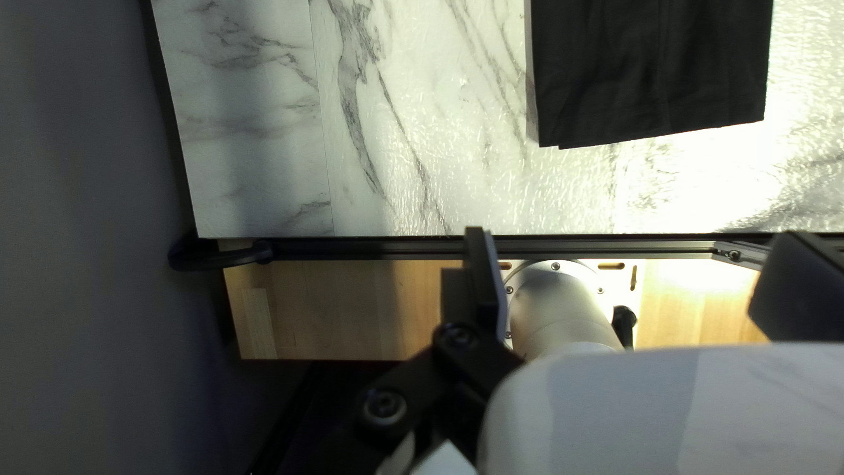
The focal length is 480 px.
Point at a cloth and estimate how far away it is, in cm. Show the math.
Pixel: (652, 65)
Endpoints: (534, 74), (766, 74)
Apparent size = 766 - 534 = 232 px
Actual size ≈ 20.2 cm
Depth = focal length × actual size / apparent size = 480 × 20.2 / 232 = 41.8 cm
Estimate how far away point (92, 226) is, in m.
0.420
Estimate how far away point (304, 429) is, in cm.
80.1
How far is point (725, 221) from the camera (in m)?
0.477
